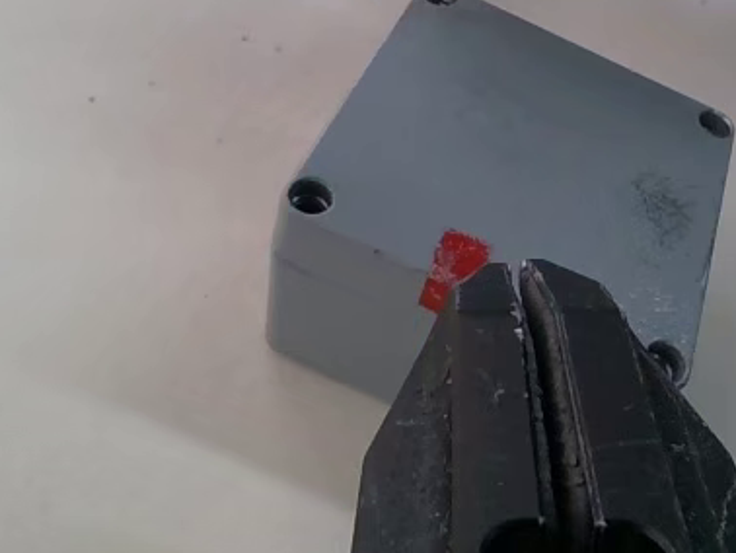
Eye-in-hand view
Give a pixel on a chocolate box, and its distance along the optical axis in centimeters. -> I can't answer that: there isn't a chocolate box in the photo.
Do you have the lid in sight? Reply YES or NO. -> YES.
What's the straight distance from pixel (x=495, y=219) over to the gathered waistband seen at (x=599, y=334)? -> I can't spot any gathered waistband.
